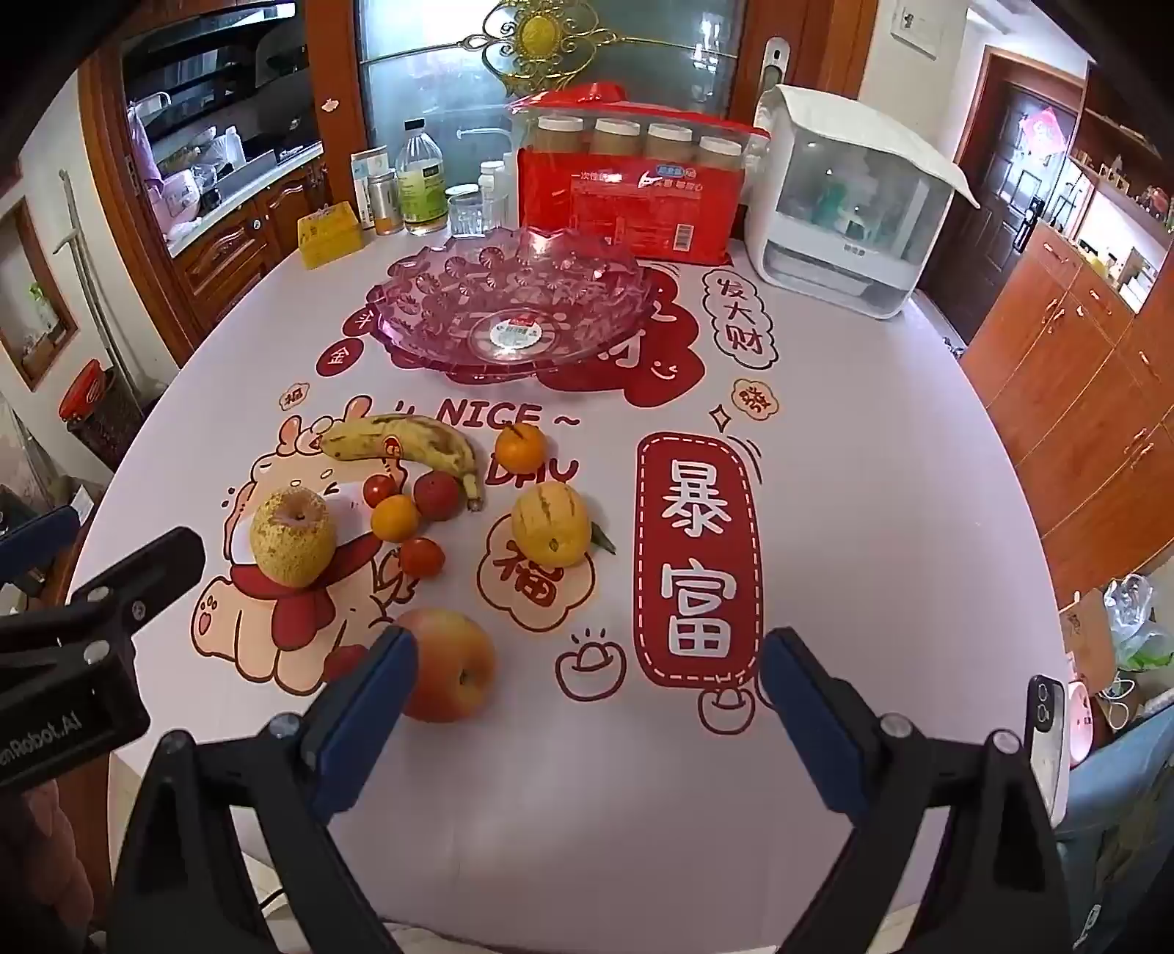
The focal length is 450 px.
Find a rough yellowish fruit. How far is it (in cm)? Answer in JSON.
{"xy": [291, 534], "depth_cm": 24.0}
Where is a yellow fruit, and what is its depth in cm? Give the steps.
Position in the image: (552, 521)
Edges: (551, 481), (551, 566)
Span in pixels = 566 - 481 = 85 px
True span ~ 5.2 cm
Depth = focal length * true span / span in pixels = 450 * 5.2 / 85 = 27.5 cm
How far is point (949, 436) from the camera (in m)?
0.41
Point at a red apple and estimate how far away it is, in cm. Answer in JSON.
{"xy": [454, 650], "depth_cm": 21.3}
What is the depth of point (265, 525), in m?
0.23
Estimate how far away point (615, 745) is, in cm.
23.9
